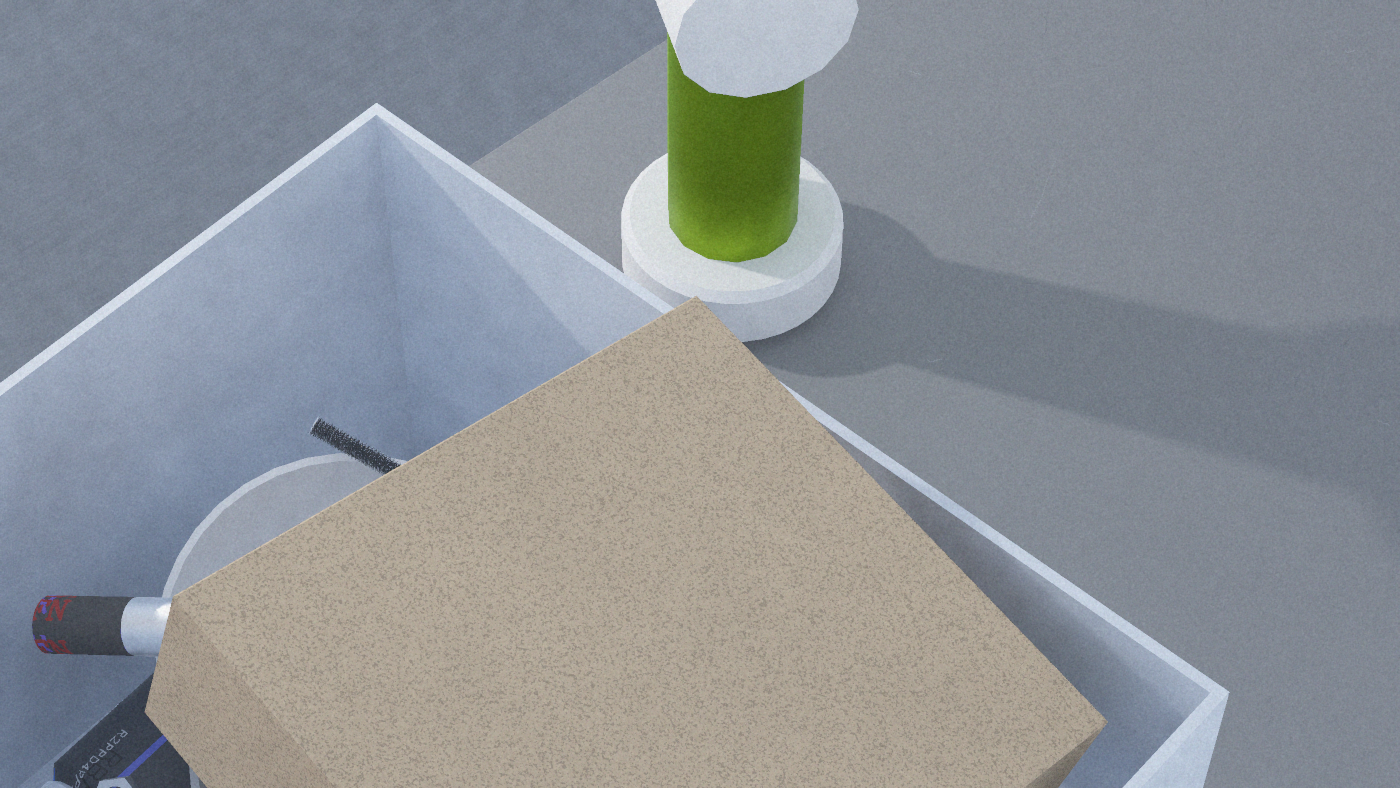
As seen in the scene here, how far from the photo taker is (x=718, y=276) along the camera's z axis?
1.30m

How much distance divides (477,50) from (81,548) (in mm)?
843

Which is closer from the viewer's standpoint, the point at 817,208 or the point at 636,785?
the point at 636,785

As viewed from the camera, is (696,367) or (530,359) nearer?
(696,367)

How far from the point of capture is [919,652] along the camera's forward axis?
0.94 meters

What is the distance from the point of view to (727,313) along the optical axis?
1.31 m

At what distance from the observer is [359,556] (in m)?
0.90

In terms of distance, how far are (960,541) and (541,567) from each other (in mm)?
164

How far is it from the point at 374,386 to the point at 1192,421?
0.37 m

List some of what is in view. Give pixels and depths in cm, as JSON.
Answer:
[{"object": "battery", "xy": [100, 625], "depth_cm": 102.5}]

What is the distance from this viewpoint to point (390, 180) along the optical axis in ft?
3.73

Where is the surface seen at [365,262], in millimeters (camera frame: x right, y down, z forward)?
(-134, -53, 1162)

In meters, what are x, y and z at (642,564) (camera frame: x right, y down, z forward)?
(-0.018, 0.055, 0.929)

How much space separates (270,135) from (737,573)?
93.9 centimetres

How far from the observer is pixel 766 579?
939mm

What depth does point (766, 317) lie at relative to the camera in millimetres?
1312

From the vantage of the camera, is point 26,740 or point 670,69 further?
point 670,69

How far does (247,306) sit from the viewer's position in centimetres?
111.4
